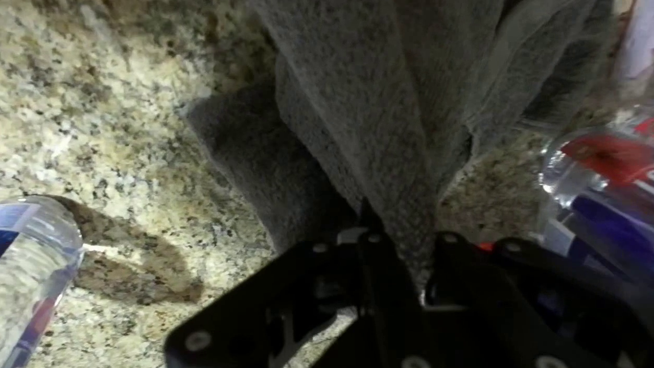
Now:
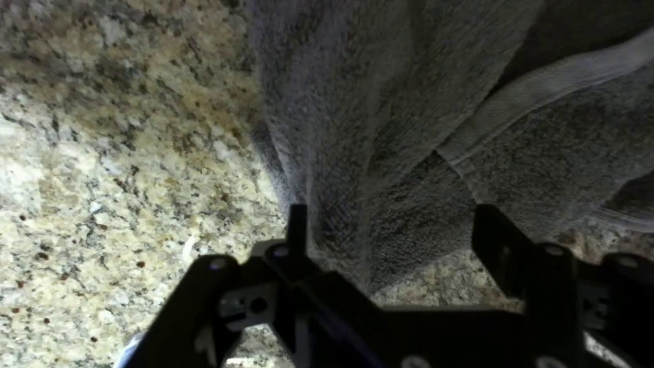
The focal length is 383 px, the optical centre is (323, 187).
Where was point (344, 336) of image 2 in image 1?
on the gripper
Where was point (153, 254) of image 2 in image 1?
[5, 122]
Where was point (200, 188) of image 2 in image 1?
[64, 57]
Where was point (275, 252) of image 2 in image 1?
on the gripper
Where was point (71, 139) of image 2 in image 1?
out of view
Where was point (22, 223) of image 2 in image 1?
out of view
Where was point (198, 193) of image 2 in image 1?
[60, 62]
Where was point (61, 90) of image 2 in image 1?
out of view
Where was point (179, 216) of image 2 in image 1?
[37, 84]
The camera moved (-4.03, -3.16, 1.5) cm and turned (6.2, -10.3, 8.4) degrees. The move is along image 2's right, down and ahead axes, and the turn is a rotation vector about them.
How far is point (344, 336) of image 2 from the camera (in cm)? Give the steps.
Match in image 1: it moves with the camera, so can't triangulate
Estimated depth ~ 8.0 cm
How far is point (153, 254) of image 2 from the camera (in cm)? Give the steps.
Match in image 1: (5, 122)
Lens distortion: small
Corrected for the turn = (5, 122) rotated by (-6.2, 10.3, -8.4) degrees = (106, 206)
Shift in y = 206 - 254 = -48 px
Pixels from centre = 206 - 187 = 19 px
Depth = (focal length * move down - pixels from centre * move ahead) / shift = (383 * (-3.16) - 19 * 1.5) / (-48) = (-1210.28 - 28.5) / (-48) = -1238.78 / (-48) = 25.8 cm
